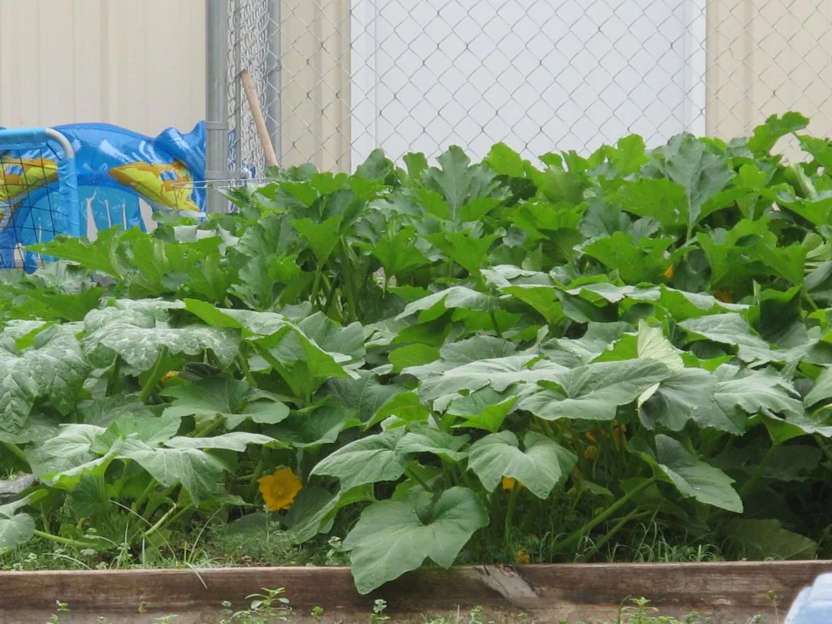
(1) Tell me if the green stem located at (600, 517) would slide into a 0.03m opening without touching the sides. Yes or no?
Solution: Yes
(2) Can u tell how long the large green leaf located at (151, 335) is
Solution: ~0.30m
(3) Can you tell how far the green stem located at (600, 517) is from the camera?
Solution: ~2.90m
